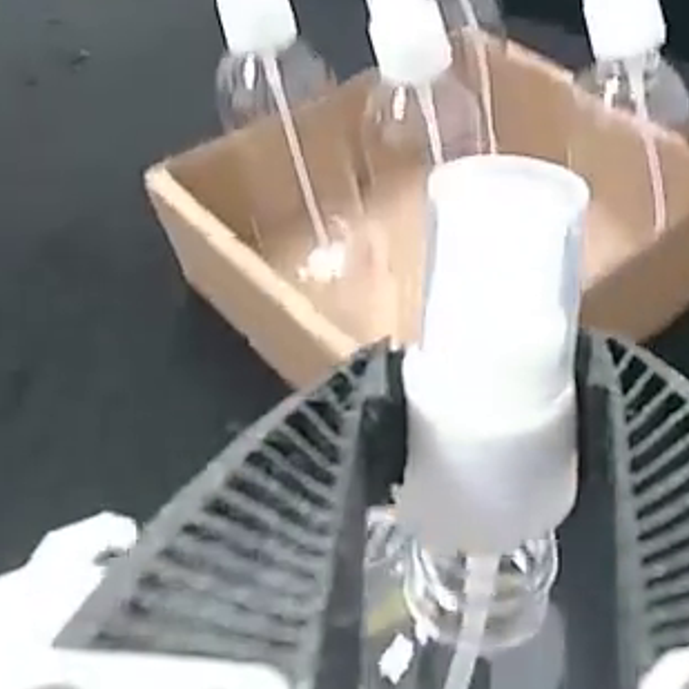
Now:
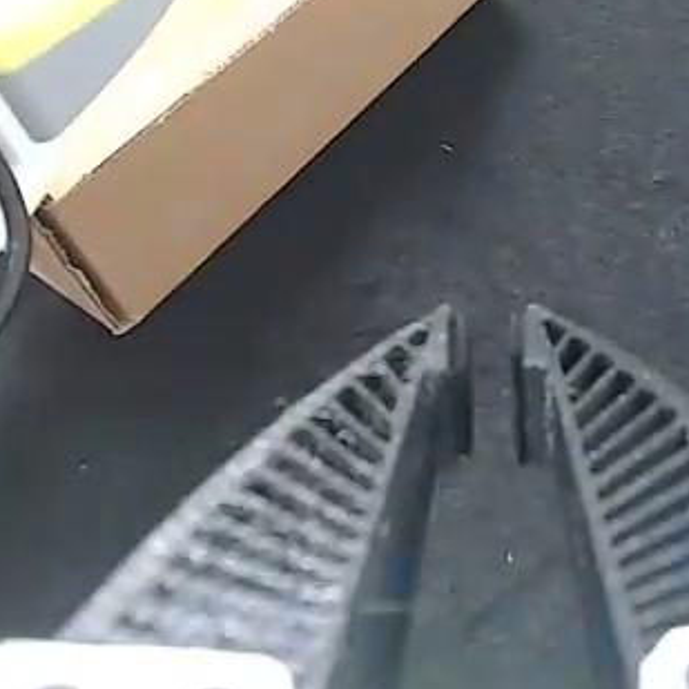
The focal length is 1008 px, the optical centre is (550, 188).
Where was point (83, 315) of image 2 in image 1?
hidden
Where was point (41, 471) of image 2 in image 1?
hidden
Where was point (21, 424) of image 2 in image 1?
hidden
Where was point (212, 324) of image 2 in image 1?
hidden
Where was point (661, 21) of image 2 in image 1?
out of view
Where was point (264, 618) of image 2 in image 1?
on the gripper
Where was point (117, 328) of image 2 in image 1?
hidden
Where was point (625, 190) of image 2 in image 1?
out of view
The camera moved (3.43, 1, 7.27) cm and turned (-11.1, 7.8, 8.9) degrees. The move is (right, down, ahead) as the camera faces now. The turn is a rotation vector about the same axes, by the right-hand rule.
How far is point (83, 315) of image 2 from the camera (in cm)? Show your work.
In image 1: hidden, so can't triangulate
Estimated depth ~ 24.7 cm
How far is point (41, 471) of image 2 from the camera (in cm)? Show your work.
In image 1: hidden, so can't triangulate
Estimated depth ~ 22.3 cm
